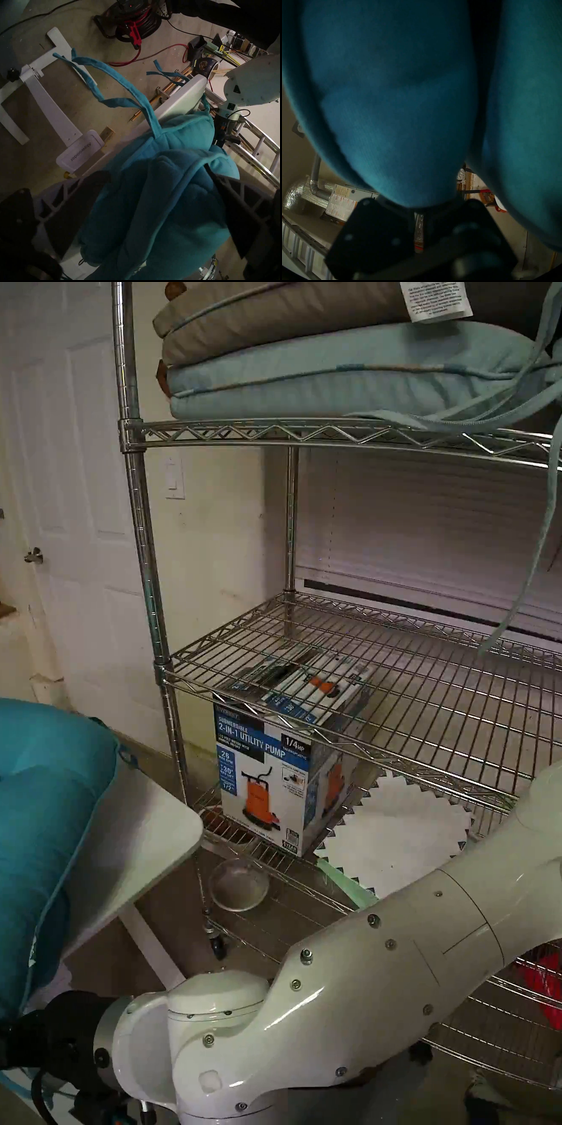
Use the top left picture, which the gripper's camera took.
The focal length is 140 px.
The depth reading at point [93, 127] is 1212 millimetres.
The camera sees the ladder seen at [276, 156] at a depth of 1322 millimetres.
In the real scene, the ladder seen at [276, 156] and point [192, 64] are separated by 1652 millimetres, point to point.
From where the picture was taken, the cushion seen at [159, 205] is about 101 millimetres away.
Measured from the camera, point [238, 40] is 2094 millimetres away.
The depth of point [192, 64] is 1800 millimetres.
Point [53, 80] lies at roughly 741 millimetres from the camera.
